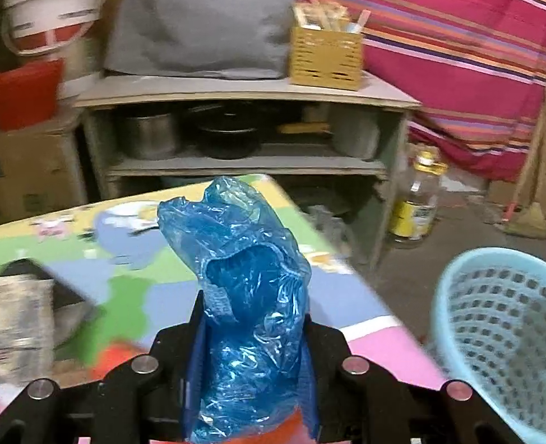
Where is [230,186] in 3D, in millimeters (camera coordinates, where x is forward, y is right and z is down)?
(145, -18, -15)

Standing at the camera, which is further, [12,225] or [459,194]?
[459,194]

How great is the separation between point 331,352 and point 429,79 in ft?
4.036

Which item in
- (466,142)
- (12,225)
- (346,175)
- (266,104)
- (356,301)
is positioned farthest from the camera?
(466,142)

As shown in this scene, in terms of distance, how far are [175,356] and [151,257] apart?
28.9 cm

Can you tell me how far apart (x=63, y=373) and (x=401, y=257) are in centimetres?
111.6

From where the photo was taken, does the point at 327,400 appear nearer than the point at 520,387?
Yes

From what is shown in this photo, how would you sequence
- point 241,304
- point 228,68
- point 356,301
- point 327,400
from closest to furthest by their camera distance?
point 327,400 < point 241,304 < point 356,301 < point 228,68

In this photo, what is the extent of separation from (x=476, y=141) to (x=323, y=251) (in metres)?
1.229

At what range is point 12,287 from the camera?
217 millimetres

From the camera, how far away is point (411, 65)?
101.7 cm

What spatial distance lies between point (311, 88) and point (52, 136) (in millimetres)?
550

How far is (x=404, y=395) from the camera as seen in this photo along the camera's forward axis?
0.066 m

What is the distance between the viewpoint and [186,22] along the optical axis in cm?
67.5

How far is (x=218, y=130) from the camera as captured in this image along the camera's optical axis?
31.28 inches

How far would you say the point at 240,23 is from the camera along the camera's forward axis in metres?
0.674

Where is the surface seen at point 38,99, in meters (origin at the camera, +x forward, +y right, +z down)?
(0.602, -0.512, -0.271)

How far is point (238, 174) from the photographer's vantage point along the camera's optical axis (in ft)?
2.651

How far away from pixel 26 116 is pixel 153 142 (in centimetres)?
33.1

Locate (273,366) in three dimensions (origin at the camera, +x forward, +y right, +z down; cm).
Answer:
(9.4, 0.1, 4.2)

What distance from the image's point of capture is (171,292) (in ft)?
1.018

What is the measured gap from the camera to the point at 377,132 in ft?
2.689

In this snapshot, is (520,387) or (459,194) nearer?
(520,387)
